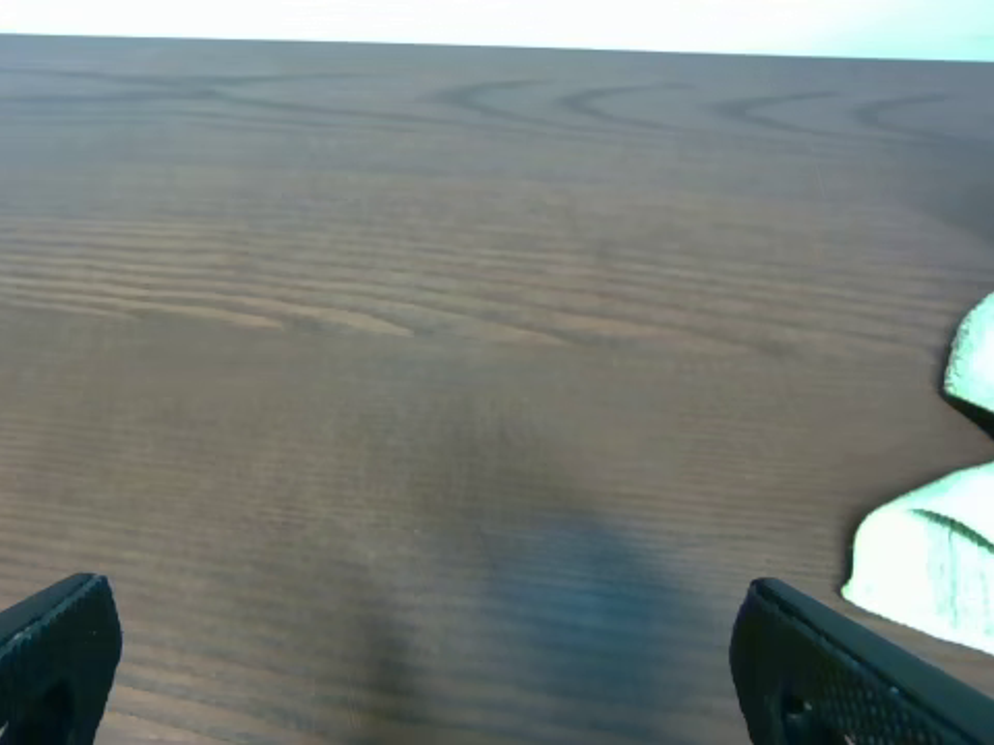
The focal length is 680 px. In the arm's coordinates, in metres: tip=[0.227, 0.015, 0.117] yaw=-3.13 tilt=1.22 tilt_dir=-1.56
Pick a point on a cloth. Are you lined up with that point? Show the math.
Cloth: pixel (963, 551)
Spot straight below the gripper: below the image
Error right in the image ≈ 0.197 m
Error up in the image ≈ 0.080 m
Image right, in the arm's axes = (cos(yaw), sin(yaw)) = (cos(-3.13), sin(-3.13)) = (-1.000, -0.012)
Image up, in the arm's axes = (-sin(yaw), cos(yaw)) = (0.012, -1.000)
Move = error right · image right + error up · image up = 0.197 · (-1.000, -0.012) + 0.080 · (0.012, -1.000) = (-0.196, -0.082) m
New position = tip + move = (0.227, 0.015) + (-0.196, -0.082) = (0.031, -0.067) m
Distance to move = √((-0.196)² + (-0.082)²) = 0.212 m
Lined up (within 0.02 m)? 0.212 ≥ 0.02, so no
